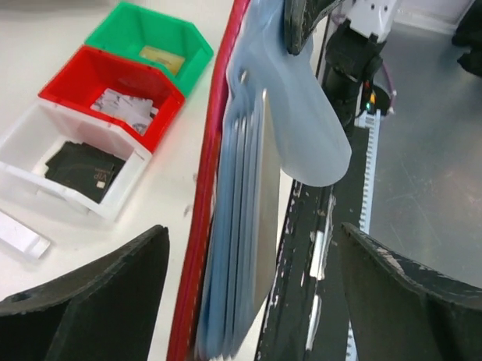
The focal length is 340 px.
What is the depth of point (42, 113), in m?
0.500
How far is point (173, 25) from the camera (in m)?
0.597
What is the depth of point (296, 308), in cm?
46.5
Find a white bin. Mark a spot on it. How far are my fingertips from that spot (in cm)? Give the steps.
Where the fingertips would meet: pixel (252, 230), depth ≈ 14.9 cm
White bin: pixel (52, 125), depth ≈ 52.6 cm
Ahead = object depth − fingertip depth = 52.6 − 14.9 = 37.7 cm
Right of the fingertips ≈ -31.8 cm
Down from the fingertips ≈ -11.8 cm
Straight-line distance = √(ahead² + right² + down²) = √(37.7² + (-31.8)² + (-11.8)²) = 50.7 cm
